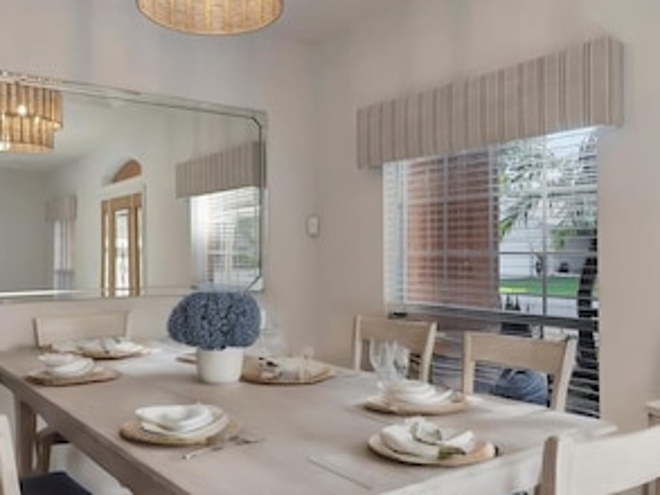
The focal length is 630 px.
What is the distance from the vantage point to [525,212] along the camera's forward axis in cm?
316

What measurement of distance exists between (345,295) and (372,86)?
1.32 metres

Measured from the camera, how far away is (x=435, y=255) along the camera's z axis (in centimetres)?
361

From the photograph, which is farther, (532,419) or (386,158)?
(386,158)

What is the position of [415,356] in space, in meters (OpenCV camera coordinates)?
(0.35, 0.45, 2.70)

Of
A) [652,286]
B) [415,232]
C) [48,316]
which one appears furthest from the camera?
[415,232]

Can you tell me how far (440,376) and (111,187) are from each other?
2.09m

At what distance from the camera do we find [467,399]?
6.35ft

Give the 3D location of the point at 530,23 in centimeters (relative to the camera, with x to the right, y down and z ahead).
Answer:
(92, -105, 303)

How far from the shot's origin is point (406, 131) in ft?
11.6

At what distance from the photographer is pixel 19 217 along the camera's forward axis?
3.11 meters

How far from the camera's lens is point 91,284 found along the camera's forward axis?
335 centimetres

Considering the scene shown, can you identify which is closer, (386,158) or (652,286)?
(652,286)

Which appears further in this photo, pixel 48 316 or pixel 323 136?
pixel 323 136

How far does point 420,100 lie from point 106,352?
2.07m

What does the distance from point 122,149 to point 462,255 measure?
1.94 meters

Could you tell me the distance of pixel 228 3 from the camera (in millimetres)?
2197

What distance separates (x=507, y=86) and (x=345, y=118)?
50.6 inches

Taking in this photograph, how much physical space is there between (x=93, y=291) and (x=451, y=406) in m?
2.24

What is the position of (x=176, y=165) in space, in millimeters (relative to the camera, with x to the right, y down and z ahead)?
(-914, -488, 3666)

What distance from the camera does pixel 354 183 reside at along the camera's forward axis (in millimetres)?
4024

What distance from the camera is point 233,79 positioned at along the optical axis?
12.8 ft

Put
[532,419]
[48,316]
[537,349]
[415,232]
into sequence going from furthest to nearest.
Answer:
1. [415,232]
2. [48,316]
3. [537,349]
4. [532,419]
